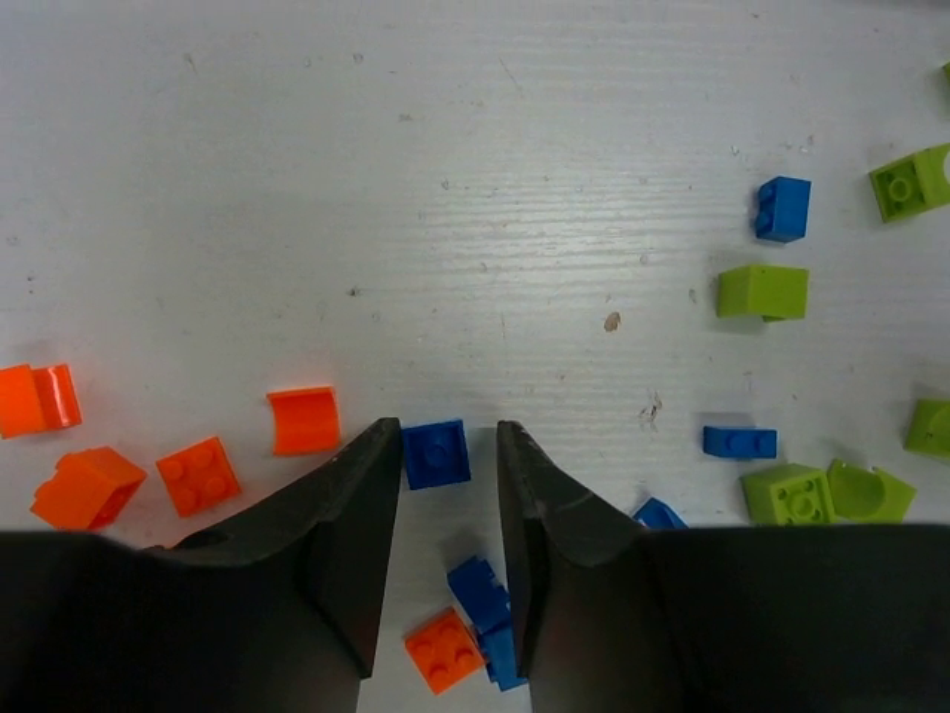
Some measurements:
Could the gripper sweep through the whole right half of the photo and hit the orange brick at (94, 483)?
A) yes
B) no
B
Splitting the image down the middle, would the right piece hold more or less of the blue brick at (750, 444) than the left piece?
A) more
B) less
A
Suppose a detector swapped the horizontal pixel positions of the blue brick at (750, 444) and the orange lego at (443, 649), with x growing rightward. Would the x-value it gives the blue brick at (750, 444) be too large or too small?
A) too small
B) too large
A
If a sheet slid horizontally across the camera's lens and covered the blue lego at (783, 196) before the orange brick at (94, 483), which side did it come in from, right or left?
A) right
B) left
A
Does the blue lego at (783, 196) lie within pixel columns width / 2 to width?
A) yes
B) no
A
